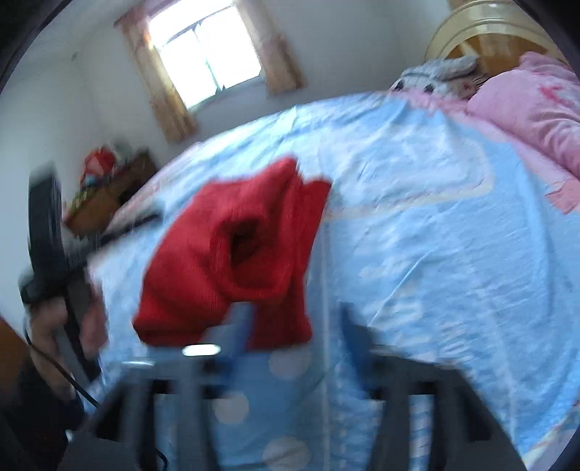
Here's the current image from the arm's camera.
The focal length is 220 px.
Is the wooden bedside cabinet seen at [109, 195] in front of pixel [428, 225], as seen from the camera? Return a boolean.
False
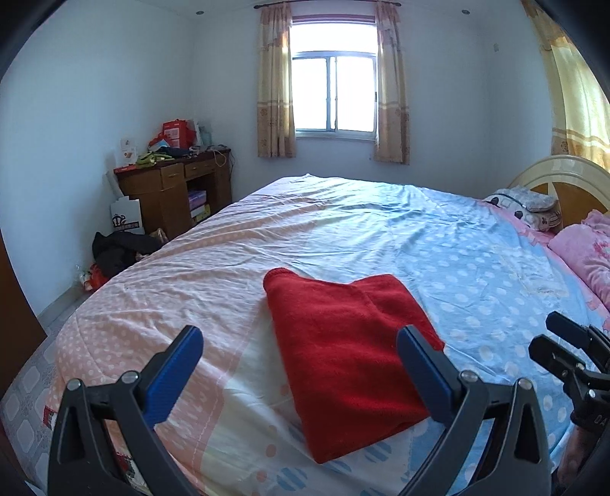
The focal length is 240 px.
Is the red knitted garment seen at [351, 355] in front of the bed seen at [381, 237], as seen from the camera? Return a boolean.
True
